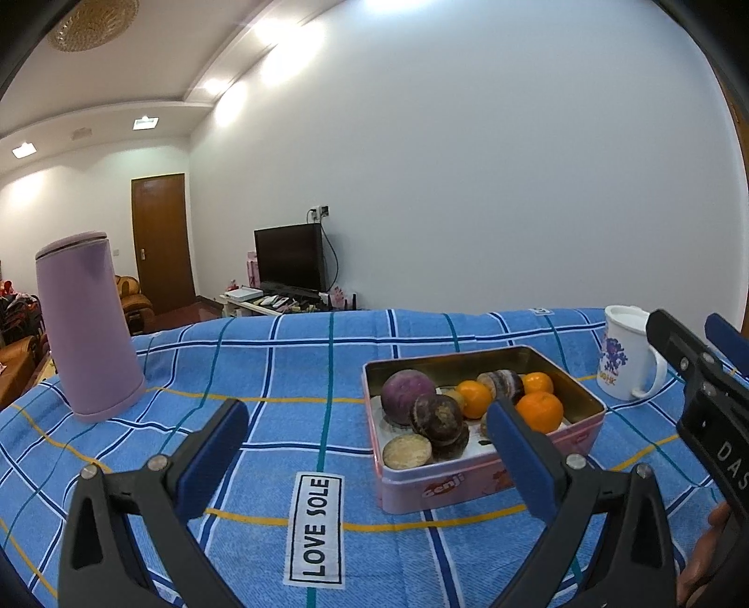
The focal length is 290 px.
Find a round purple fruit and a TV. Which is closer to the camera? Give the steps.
Round purple fruit: pixel (406, 390), depth ≈ 24.5 cm
TV: pixel (290, 257), depth ≈ 191.3 cm
Comparison: 24.5 < 191.3
Answer: round purple fruit
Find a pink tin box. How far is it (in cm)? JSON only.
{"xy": [487, 481], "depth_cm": 16.5}
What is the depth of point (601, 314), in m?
0.357
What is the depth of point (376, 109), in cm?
132.9
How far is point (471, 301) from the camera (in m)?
1.326
